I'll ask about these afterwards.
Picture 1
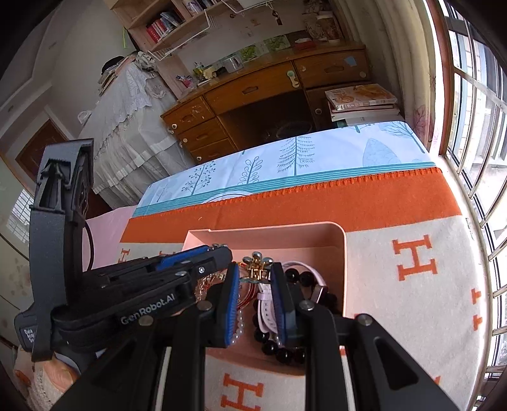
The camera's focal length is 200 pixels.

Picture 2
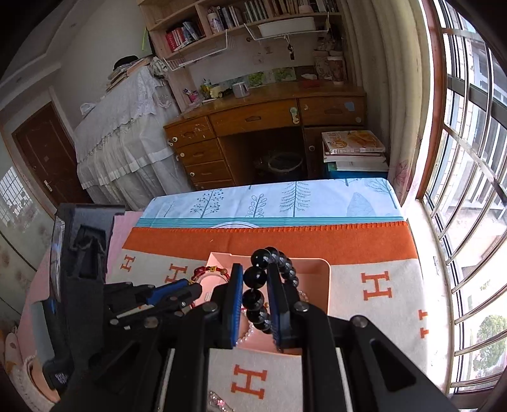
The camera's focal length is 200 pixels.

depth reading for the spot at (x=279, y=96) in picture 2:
814mm
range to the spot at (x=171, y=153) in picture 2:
1251mm
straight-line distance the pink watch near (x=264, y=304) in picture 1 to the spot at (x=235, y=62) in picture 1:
1100mm
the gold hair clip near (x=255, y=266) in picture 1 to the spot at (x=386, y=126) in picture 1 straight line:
324mm
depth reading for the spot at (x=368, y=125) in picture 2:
777mm
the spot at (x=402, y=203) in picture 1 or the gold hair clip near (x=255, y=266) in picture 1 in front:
the gold hair clip near (x=255, y=266) in picture 1
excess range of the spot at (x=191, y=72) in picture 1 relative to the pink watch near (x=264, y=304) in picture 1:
961mm
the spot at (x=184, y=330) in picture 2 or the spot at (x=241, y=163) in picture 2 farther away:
the spot at (x=241, y=163) in picture 2
